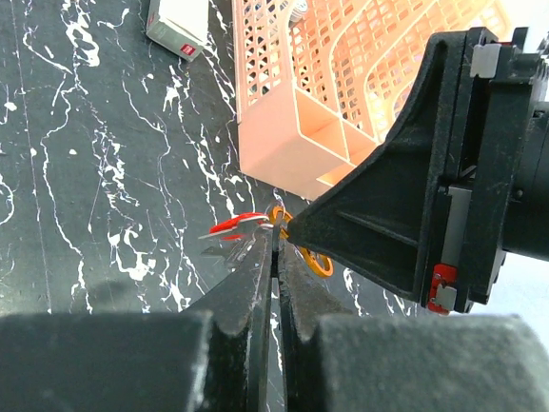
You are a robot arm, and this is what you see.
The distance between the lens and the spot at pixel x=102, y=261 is 27 cm.
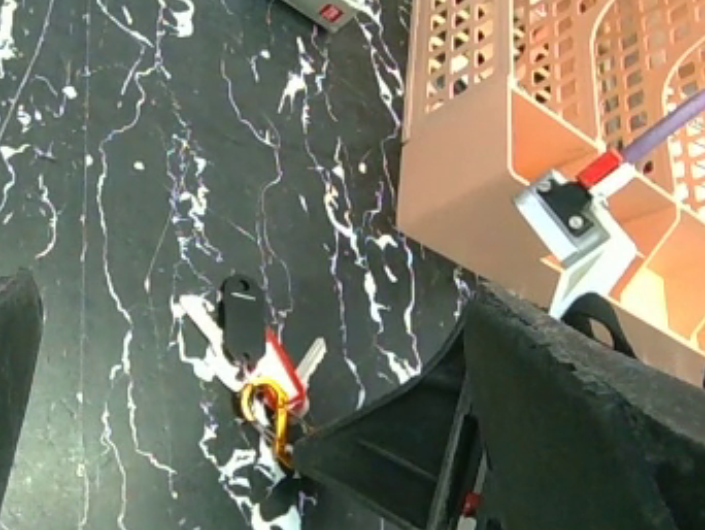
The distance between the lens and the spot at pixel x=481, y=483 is 32 cm.
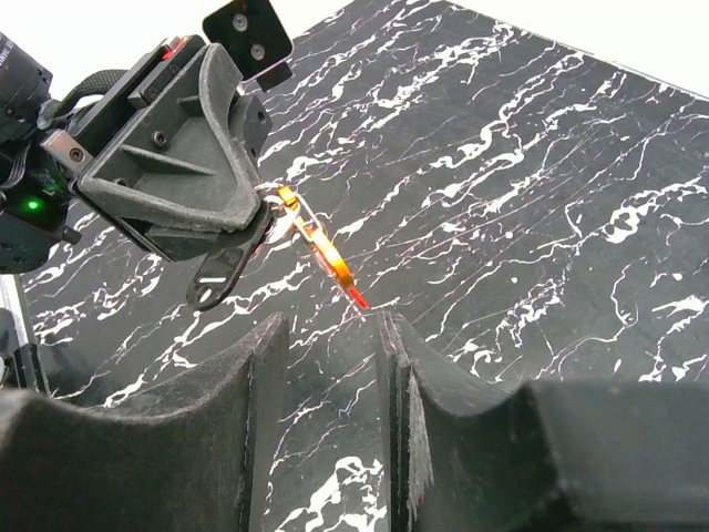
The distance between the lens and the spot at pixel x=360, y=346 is 38 cm.
